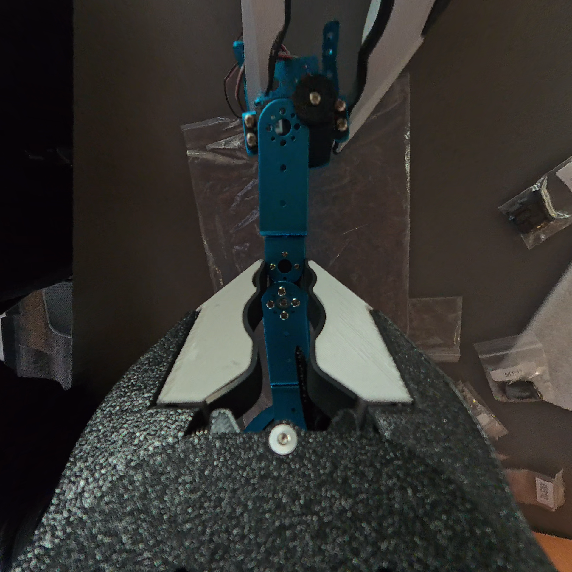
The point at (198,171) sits 21.1 cm from the camera.
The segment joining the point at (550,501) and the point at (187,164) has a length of 44.2 cm.
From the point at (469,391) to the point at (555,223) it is 14.6 cm.
